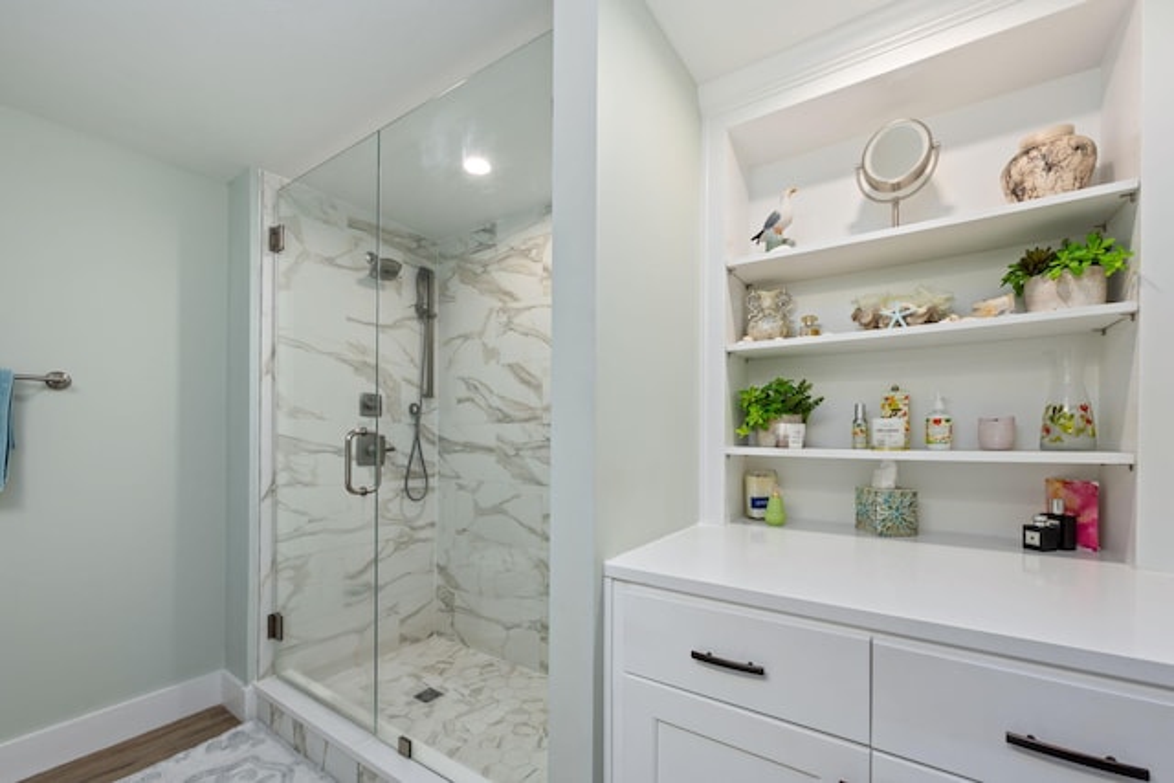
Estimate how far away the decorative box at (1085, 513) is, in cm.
117.9
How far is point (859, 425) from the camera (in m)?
1.42
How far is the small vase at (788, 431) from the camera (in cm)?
147.9
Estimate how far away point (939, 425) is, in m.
1.31
